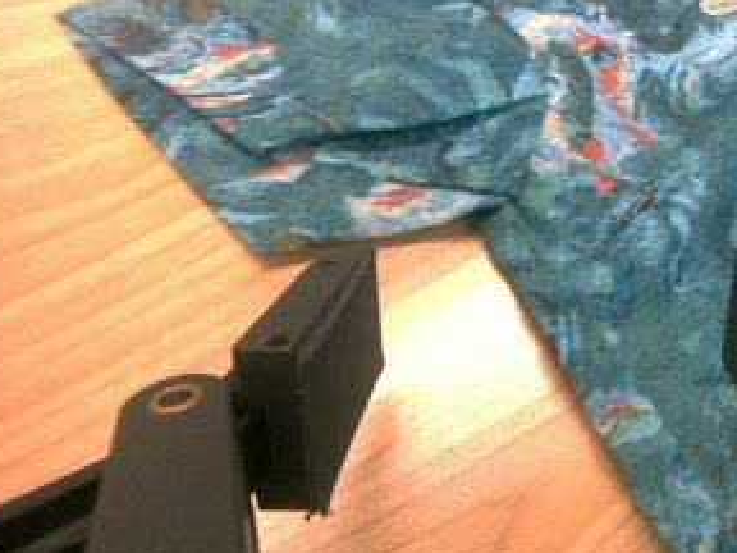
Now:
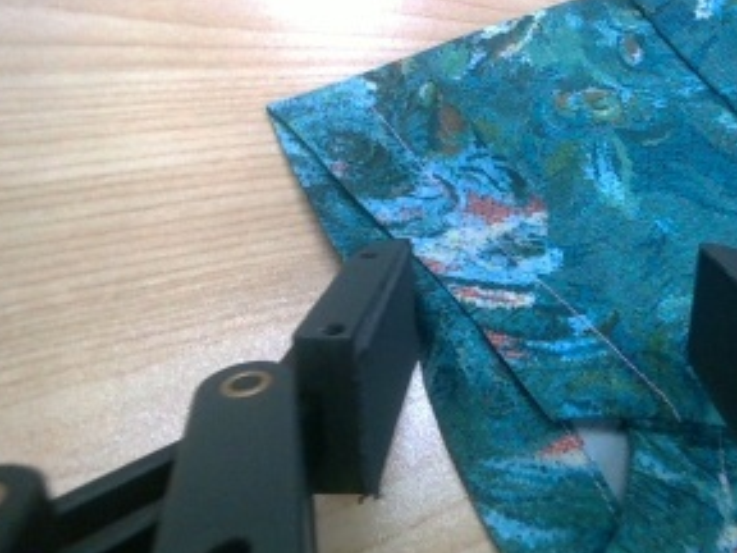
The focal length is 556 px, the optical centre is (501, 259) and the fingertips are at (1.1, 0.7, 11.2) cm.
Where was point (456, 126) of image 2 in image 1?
[205, 6]
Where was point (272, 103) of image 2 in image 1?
[59, 11]
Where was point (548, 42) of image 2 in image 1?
out of view
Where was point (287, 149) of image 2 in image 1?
[74, 39]
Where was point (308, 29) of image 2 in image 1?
out of view
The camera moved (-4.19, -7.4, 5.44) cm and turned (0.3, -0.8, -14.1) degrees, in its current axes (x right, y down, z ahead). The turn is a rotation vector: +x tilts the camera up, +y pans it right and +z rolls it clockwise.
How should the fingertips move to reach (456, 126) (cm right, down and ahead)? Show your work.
In image 1: (205, 6)
Lens distortion: small
With the camera's turn undone = (205, 6) rotated by (-0.3, 0.8, 14.1) degrees = (285, -52)
Parallax in y = -52 - 126 = -178 px
Pixels from centre = -52 - 259 = -311 px
Depth = (focal length * move down - pixels from centre * move ahead) / parallax = (556 * (-7.4) - (-311) * 5.44) / (-178) = (-4114.4 - (-1691.84)) / (-178) = -2422.56 / (-178) = 13.6 cm
Right of the camera = (x - centre x) * depth / focal length = (456 - 501) * 13.6 / 556 = -1.1 cm
Down from the camera = (y - centre y) * depth / focal length = (126 - 259) * 13.6 / 556 = -3.3 cm
From the fingertips = (right, down, depth) - fingertips = (-1.1, -3.3, 13.6) - (1.1, 0.7, 11.2) = (-2.2, -4.0, 2.4) cm
Is that point where the fingertips would close? no
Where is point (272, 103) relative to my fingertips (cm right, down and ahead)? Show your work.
In image 1: (59, 11)
Lens distortion: small
With the camera's turn undone = (59, 11) rotated by (-0.3, 0.8, 14.1) degrees = (145, -81)
Parallax in y = -81 - 103 = -184 px
Pixels from centre = -81 - 259 = -340 px
Depth = (focal length * move down - pixels from centre * move ahead) / parallax = (556 * (-7.4) - (-340) * 5.44) / (-184) = (-4114.4 - (-1849.6)) / (-184) = -2264.8 / (-184) = 12.3 cm
Right of the camera = (x - centre x) * depth / focal length = (272 - 501) * 12.3 / 556 = -5.1 cm
Down from the camera = (y - centre y) * depth / focal length = (103 - 259) * 12.3 / 556 = -3.5 cm
From the fingertips = (right, down, depth) - fingertips = (-5.1, -3.5, 12.3) - (1.1, 0.7, 11.2) = (-6.2, -4.2, 1.1) cm
Is that point where the fingertips would close? no
